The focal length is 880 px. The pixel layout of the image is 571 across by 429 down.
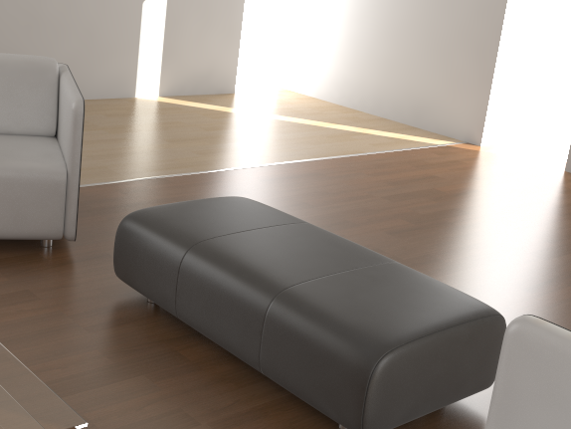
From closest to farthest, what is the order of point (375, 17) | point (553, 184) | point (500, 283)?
point (500, 283), point (553, 184), point (375, 17)

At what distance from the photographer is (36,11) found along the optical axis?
620cm

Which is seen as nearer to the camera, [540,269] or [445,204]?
[540,269]

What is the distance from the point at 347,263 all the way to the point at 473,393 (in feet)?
1.85

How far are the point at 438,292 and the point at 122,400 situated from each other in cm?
104

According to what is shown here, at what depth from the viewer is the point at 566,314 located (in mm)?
3758

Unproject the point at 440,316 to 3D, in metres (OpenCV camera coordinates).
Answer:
(0.46, 0.30, 2.67)

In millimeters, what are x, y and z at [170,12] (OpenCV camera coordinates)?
(-927, -1632, 7011)

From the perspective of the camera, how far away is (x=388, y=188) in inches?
209

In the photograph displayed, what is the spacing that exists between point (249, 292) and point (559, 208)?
3.14 metres

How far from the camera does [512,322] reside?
1917mm

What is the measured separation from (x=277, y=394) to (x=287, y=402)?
5 centimetres

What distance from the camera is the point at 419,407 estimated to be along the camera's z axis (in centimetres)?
263

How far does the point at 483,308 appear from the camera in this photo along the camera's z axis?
9.20ft

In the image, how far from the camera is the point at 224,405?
2681 mm

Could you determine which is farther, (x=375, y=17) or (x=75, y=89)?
(x=375, y=17)

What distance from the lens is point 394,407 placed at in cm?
253

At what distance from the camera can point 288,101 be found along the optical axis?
25.3 ft

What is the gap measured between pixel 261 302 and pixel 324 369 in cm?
31

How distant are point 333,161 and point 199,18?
2193 mm

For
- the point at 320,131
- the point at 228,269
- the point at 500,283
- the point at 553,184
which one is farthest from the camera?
the point at 320,131

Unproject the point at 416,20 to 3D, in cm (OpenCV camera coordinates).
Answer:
(105, -156, 710)

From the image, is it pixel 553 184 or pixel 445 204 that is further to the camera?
pixel 553 184
